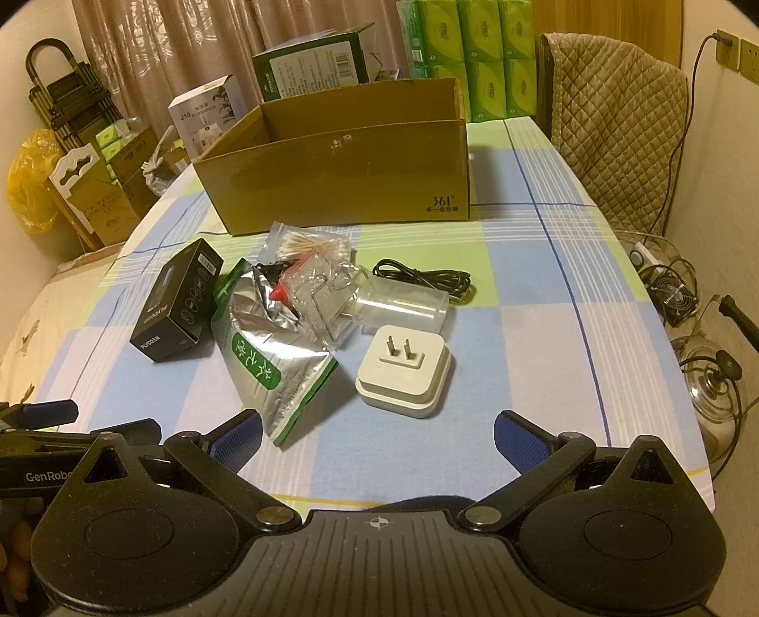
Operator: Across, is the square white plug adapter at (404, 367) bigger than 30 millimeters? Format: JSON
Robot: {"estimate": true}
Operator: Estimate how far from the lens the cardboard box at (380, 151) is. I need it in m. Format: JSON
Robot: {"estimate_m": 0.342}
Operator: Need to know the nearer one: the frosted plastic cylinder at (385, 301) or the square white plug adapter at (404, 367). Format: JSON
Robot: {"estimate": "square white plug adapter"}
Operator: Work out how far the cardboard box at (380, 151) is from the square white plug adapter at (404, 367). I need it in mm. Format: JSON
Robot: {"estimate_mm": 232}
